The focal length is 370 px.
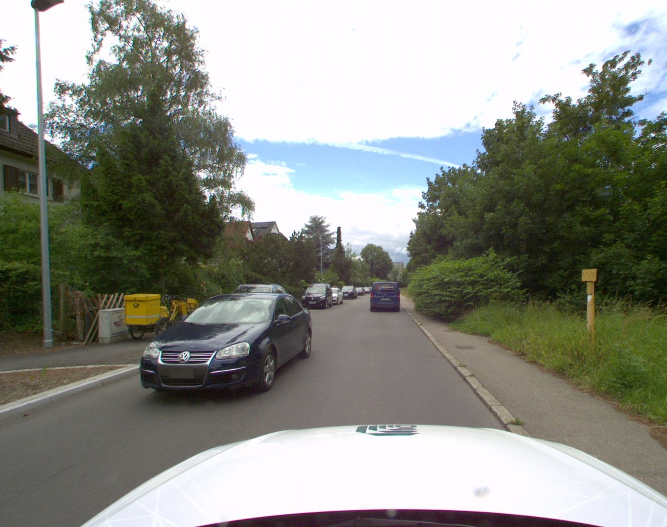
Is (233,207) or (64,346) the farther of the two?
(233,207)

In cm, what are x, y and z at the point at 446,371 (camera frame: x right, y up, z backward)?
(206, -192, -635)

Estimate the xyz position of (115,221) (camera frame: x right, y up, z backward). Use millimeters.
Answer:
(-6931, 1297, -13252)

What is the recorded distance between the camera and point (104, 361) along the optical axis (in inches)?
309

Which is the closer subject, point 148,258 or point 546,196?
point 148,258

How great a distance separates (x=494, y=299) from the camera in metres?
13.1

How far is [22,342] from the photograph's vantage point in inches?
393

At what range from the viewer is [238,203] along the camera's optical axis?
854 inches

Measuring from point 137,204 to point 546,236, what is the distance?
17941mm

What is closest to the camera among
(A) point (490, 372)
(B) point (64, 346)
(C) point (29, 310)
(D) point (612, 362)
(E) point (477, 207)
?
(D) point (612, 362)

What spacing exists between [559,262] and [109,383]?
1549cm

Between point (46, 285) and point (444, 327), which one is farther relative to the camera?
point (444, 327)

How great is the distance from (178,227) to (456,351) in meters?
11.0

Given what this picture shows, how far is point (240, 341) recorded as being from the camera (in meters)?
5.71

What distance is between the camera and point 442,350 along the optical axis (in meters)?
8.21

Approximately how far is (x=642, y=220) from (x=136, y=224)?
54.1 ft

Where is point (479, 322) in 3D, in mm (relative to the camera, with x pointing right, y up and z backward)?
(4557, -1812, -10937)

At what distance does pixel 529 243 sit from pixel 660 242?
5297 mm

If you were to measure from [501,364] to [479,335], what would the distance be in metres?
4.20

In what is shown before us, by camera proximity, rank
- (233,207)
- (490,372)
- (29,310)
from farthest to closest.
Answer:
(233,207), (29,310), (490,372)

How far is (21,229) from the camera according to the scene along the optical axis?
34.8ft

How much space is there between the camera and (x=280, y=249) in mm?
29086

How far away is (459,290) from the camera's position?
1346 centimetres
